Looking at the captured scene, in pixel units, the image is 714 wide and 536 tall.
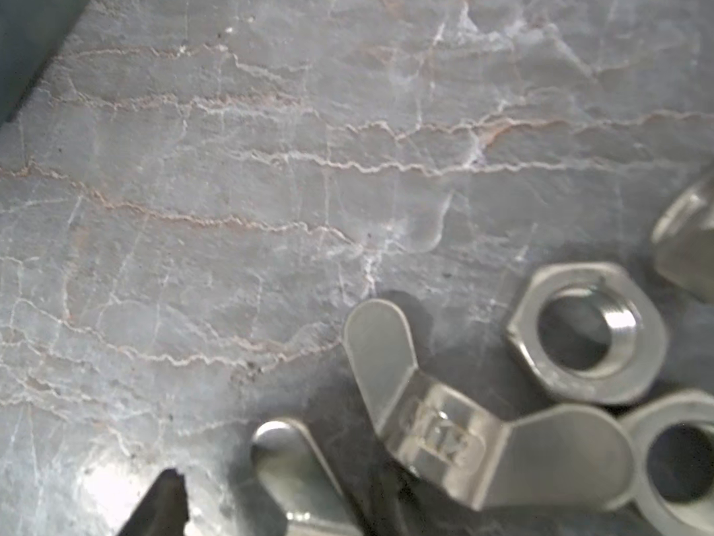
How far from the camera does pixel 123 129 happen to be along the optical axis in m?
0.13

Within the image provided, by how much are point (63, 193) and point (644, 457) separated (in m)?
0.15

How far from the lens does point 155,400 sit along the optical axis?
0.368 feet

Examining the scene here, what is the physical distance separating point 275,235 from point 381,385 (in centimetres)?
4.3

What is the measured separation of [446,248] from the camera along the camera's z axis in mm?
111

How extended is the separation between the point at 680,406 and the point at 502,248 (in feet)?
0.13

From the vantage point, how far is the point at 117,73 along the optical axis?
0.13m

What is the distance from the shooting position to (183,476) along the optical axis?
9.8cm

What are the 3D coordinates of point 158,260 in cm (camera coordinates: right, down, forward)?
(-5.6, -0.2, 11.8)

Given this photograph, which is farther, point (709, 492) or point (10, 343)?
point (10, 343)

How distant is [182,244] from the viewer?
118 mm

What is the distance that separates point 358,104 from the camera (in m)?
0.12

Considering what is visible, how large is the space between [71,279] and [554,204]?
5.10 inches

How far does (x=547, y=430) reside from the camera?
9.4 centimetres

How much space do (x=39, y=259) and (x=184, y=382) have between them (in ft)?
0.20

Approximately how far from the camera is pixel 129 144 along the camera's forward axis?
0.410 ft

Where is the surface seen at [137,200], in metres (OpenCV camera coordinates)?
(-0.065, -0.019, 0.122)

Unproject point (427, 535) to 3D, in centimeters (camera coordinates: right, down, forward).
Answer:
(1.1, 4.3, 8.4)

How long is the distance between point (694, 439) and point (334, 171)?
0.09 metres

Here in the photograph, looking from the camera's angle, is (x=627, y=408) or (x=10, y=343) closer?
(x=627, y=408)

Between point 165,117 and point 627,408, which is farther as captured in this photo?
point 165,117
